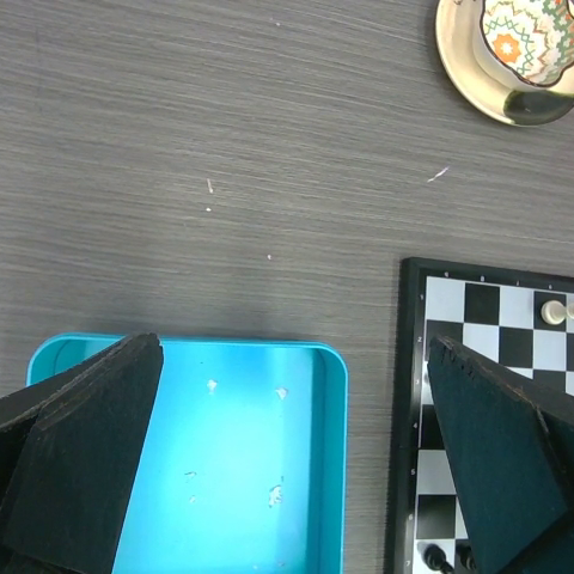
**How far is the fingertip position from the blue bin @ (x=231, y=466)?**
8.2 in.

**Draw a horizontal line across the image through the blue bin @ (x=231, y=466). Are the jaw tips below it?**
No.

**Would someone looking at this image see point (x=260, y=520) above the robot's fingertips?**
No.

